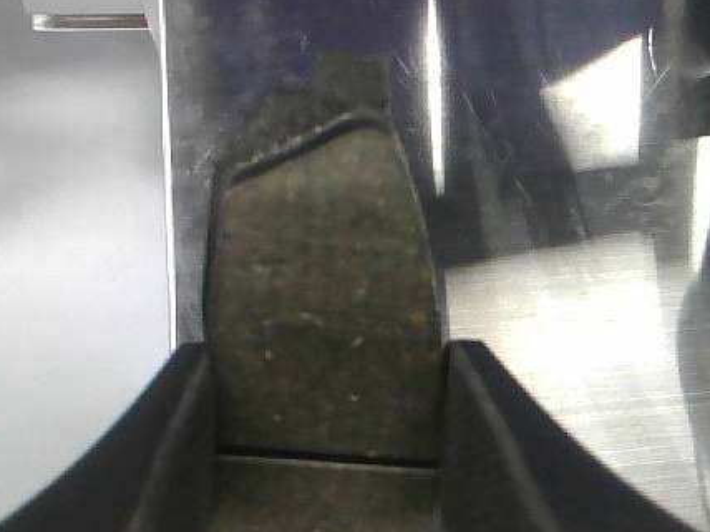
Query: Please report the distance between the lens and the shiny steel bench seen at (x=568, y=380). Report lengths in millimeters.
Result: 316 millimeters
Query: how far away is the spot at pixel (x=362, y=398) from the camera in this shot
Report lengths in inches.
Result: 4.6 inches
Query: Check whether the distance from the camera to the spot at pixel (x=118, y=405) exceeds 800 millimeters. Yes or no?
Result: yes
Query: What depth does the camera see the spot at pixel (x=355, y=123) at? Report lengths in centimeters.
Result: 11.2 centimeters
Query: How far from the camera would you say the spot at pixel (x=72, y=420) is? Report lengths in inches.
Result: 42.7 inches
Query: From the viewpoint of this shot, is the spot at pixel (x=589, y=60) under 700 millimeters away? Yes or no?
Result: yes
